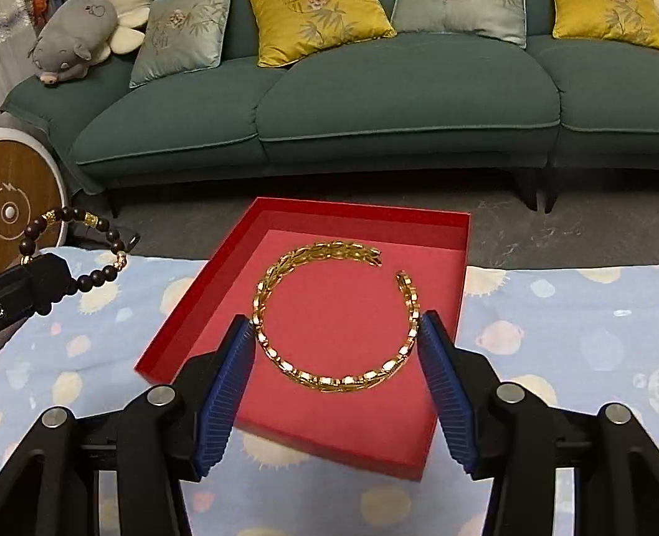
In this image, the spot at 232,119 is behind the spot at 181,437 by roughly 0.795 metres.
Of the spot at 52,156 and the spot at 529,326, nearest the camera position is the spot at 529,326.
From the camera's viewpoint, the closer of the spot at 239,330 and the spot at 77,155 is the spot at 239,330.
The spot at 357,290 has a depth from the camera of 0.373 metres.
